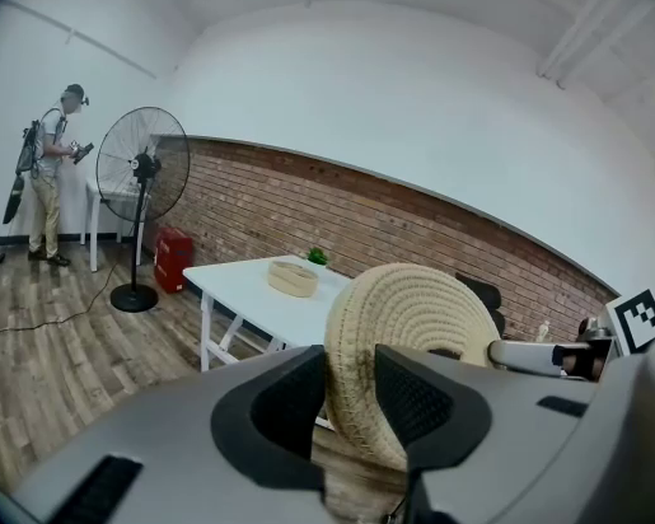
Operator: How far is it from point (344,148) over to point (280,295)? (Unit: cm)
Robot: The segment joining point (344,148) and point (280,295) has a length of 93 cm.
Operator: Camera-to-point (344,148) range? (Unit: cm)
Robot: From the lens, point (344,148) is about 105 cm away.
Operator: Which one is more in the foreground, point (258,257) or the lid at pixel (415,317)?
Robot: Weighing point (258,257) against the lid at pixel (415,317) for camera distance, the nearer is the lid at pixel (415,317).
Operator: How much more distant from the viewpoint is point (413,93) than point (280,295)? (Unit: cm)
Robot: Relative to the camera, point (413,93) is deeper than point (280,295) by 14 cm.
